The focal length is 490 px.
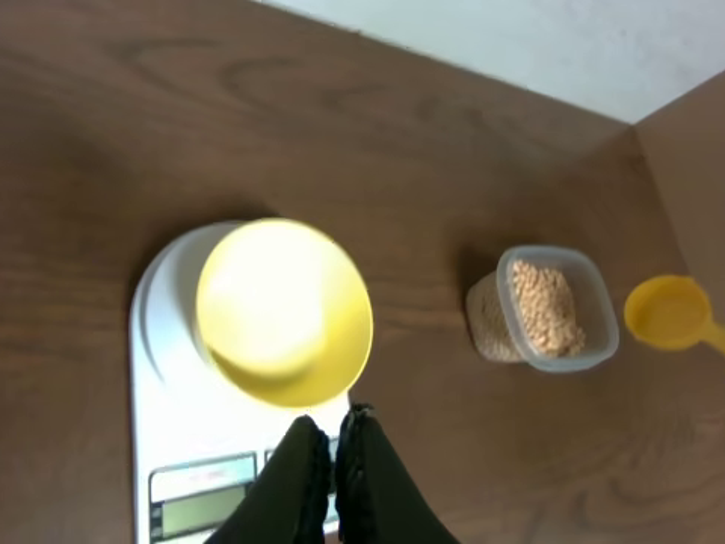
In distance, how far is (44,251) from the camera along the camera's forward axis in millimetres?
302

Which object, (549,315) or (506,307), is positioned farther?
(549,315)

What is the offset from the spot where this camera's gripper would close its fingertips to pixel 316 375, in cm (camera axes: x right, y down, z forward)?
(-2.5, 3.5, 23.3)

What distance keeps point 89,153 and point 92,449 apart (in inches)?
7.91

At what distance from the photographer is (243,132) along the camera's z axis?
422 mm

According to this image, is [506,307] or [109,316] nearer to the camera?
[109,316]

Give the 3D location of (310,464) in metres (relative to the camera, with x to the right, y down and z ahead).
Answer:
(-0.008, 0.030, 0.076)

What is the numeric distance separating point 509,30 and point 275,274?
0.474m

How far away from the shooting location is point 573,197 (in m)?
0.718

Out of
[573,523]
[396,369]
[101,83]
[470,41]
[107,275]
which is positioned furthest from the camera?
[470,41]

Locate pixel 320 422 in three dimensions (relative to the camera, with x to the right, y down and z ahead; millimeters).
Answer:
(-30, 107, 349)

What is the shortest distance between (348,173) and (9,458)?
0.345 meters

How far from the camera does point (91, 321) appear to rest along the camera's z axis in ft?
0.999

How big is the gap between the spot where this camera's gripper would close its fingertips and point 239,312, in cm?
24.5

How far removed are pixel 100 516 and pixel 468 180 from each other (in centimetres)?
48.5

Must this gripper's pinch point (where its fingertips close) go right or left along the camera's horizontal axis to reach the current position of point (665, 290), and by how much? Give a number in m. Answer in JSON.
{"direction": "right", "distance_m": 0.270}

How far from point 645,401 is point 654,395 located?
2.7 cm

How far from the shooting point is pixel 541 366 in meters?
0.438

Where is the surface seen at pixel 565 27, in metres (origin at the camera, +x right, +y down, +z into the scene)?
(0.258, -0.311, 0.635)

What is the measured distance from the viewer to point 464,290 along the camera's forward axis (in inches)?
20.36

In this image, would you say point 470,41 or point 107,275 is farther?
point 470,41

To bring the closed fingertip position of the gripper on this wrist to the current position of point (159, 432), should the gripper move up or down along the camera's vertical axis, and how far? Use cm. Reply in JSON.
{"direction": "down", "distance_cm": 6.2}

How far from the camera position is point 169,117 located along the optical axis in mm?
385

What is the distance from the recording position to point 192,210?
0.369m

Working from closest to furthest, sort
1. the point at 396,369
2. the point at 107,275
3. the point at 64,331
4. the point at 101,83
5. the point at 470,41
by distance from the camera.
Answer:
the point at 64,331
the point at 107,275
the point at 101,83
the point at 396,369
the point at 470,41

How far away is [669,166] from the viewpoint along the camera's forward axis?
34.88 inches

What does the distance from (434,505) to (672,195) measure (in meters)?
0.752
